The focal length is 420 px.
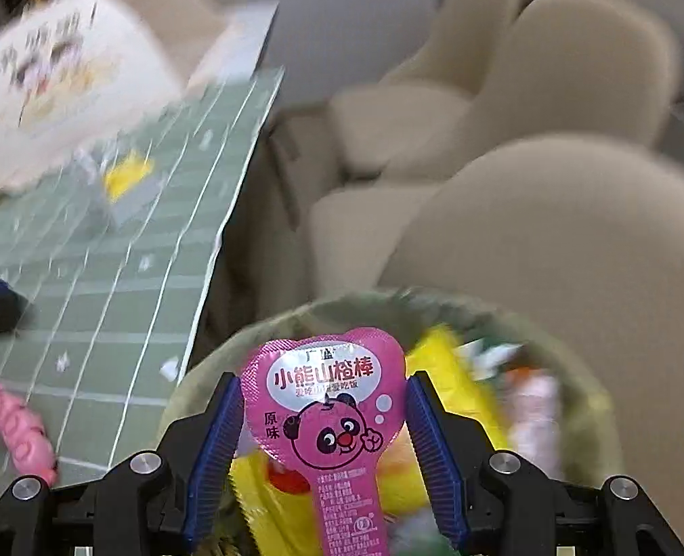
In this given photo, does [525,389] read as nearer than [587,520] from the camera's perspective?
No

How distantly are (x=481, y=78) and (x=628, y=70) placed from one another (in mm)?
649

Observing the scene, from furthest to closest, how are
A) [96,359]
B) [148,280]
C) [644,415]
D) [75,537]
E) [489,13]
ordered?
[489,13] > [148,280] > [96,359] > [644,415] > [75,537]

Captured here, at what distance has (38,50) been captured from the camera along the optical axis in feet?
1.442

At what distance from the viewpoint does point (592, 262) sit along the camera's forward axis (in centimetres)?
18.0

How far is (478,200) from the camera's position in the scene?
0.228m

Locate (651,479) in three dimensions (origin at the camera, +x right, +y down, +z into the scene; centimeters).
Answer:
(15.3, 9.8, 14.6)

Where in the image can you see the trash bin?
[215, 366]

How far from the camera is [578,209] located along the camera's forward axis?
182 mm

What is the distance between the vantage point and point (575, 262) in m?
0.188

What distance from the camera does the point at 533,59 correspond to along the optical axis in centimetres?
59.0

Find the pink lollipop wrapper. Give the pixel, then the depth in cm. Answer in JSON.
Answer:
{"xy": [330, 434], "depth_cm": 11.4}

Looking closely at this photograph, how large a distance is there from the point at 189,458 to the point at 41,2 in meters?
0.907

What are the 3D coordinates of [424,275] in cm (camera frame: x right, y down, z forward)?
(5.3, -0.1, 26.2)

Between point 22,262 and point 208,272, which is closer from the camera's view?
point 208,272

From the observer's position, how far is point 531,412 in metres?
0.193

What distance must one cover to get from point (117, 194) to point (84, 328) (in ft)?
0.434

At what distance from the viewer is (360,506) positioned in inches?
4.21

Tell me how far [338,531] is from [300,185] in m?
1.573
